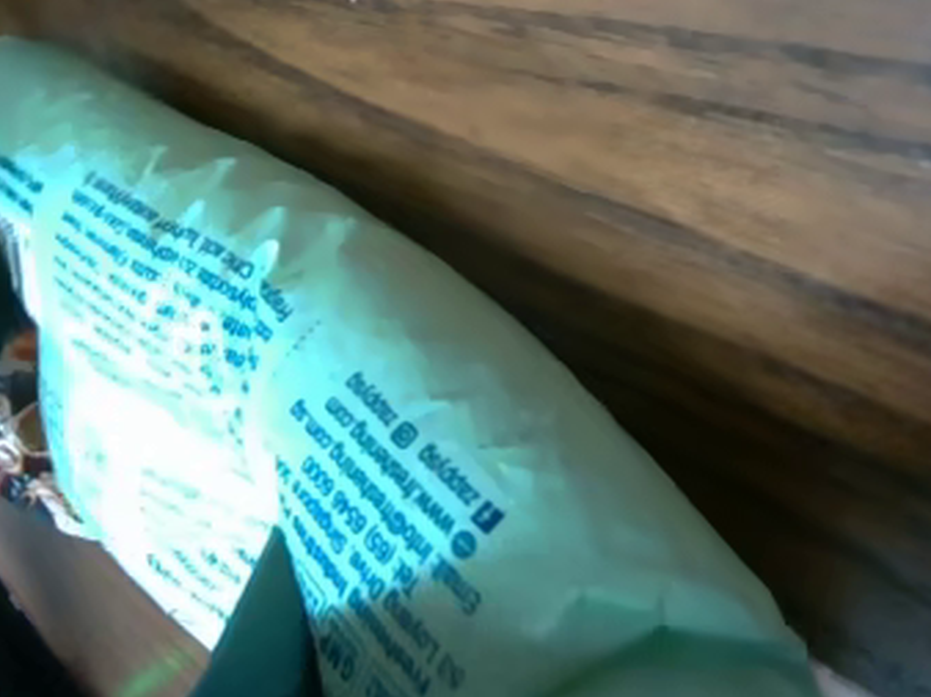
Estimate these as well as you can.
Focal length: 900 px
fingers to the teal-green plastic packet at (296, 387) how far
roughly 0.03 metres
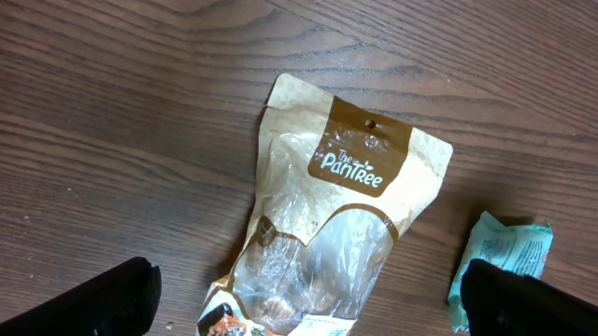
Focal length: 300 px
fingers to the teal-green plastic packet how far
roughly 0.25 metres
